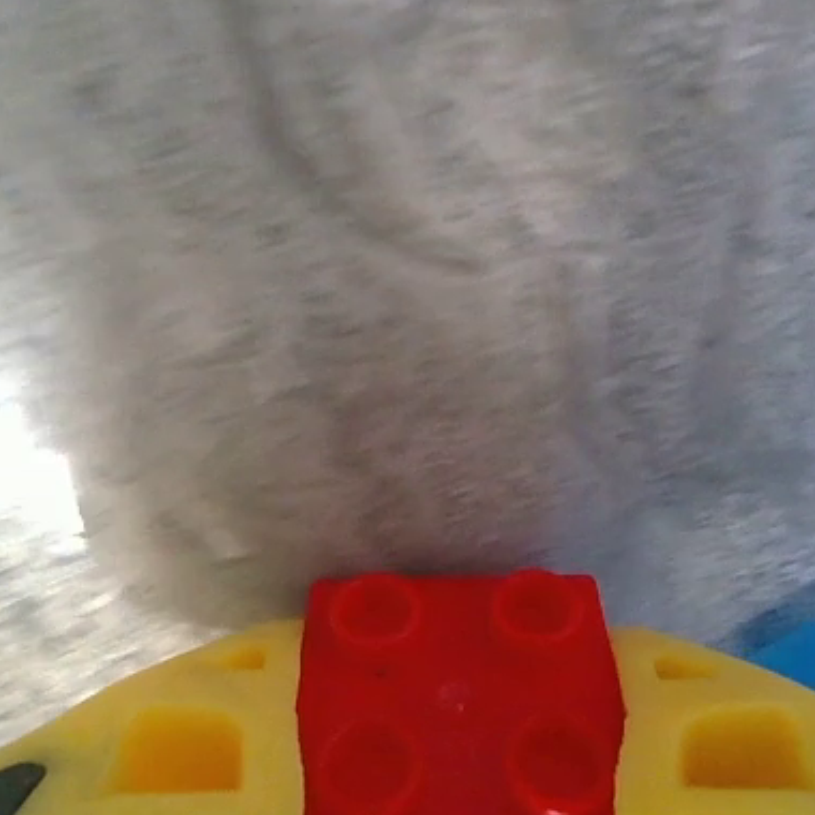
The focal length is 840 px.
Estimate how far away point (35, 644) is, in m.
0.09
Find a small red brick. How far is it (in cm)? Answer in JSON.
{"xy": [464, 725], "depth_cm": 7.5}
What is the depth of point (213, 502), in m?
0.08
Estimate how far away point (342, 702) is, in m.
0.08
